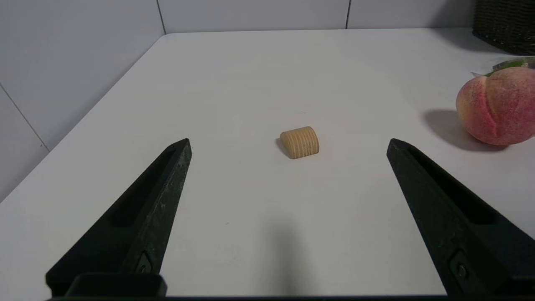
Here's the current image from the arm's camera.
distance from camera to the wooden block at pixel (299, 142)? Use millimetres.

Estimated at 290 millimetres.

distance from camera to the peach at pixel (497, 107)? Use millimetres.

Estimated at 267 millimetres.

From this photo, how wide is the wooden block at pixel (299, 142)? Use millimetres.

I'd put it at 37 millimetres.

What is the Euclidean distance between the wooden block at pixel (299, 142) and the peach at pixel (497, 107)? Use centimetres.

It's about 20.0 centimetres.

